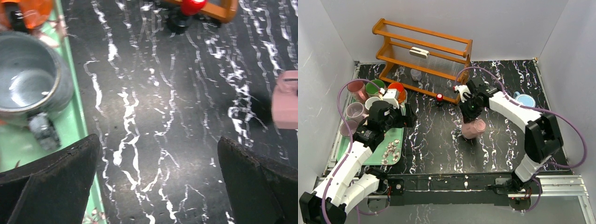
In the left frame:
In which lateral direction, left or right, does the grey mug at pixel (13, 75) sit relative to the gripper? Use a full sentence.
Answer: With the gripper as reference, the grey mug at pixel (13, 75) sits to the left.
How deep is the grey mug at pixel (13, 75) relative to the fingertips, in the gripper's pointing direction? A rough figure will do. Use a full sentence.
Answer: In the gripper's forward direction, the gap from the tips to the grey mug at pixel (13, 75) measures 0.12 meters.
